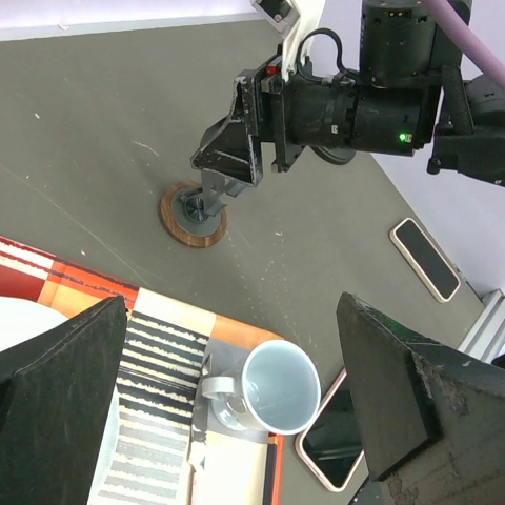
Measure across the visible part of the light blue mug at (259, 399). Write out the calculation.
Real size ≈ 11.5 cm
Opposite edges: (222, 423), (314, 367)
Apparent size = √((314 − 222)² + (423 − 367)²) = 108 px
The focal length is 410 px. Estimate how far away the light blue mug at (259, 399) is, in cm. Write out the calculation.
Depth = focal length × real size ÷ apparent size = 410 × 11.5 ÷ 108 = 43.7 cm
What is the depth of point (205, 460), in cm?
41.2
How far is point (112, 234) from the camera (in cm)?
47.5
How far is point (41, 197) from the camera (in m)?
0.454
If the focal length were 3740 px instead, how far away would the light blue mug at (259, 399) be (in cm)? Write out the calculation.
Depth = focal length × real size ÷ apparent size = 3740 × 11.5 ÷ 108 = 398.2 cm
